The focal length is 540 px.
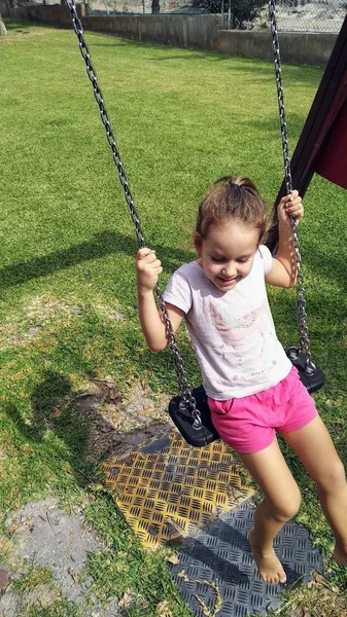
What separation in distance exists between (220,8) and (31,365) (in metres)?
15.3

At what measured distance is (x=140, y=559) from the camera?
7.22 ft

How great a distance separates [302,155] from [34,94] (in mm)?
9148

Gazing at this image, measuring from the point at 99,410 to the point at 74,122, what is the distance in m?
6.53

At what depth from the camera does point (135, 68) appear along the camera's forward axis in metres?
13.1

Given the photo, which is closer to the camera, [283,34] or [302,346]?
[302,346]

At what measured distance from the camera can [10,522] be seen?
239 cm

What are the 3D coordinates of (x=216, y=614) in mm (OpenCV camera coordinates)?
(163, 1152, 2018)

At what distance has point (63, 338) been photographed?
3561 millimetres

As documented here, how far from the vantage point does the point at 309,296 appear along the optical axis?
388 centimetres

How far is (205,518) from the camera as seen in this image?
236 centimetres

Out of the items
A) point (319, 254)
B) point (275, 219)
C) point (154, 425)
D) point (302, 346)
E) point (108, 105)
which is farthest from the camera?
point (108, 105)

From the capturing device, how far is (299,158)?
2.75 metres

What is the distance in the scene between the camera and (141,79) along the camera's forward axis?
11617 millimetres

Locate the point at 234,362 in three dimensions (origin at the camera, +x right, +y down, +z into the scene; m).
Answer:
(0.22, 0.19, 1.92)

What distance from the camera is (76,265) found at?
175 inches

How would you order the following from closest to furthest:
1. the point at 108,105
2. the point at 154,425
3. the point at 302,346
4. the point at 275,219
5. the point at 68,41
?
the point at 302,346 → the point at 154,425 → the point at 275,219 → the point at 108,105 → the point at 68,41

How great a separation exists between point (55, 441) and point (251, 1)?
15.5 meters

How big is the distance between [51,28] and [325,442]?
24.1 metres

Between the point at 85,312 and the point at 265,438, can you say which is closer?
the point at 265,438

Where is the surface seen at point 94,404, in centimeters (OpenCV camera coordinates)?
(-44, 54, 301)

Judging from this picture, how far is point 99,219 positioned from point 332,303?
8.21ft

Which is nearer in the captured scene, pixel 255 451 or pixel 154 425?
pixel 255 451
